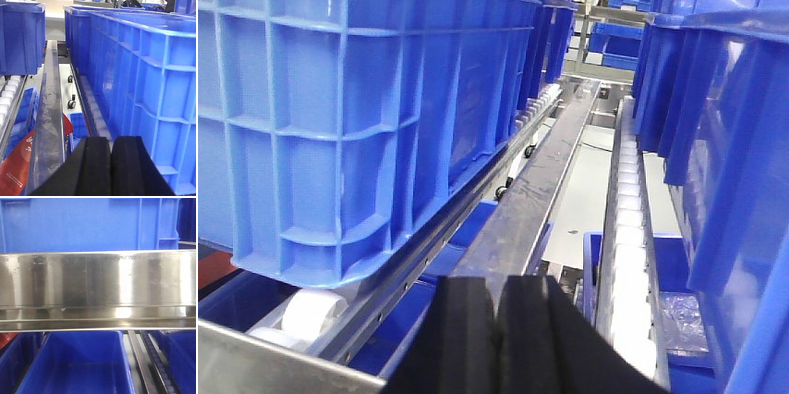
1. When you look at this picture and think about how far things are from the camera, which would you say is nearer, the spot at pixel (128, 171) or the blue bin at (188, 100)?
spot at pixel (128, 171)
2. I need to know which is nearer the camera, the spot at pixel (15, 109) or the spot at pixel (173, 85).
spot at pixel (173, 85)
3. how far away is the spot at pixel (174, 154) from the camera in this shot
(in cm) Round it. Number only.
24
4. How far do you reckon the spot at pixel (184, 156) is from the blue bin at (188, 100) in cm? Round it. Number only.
6
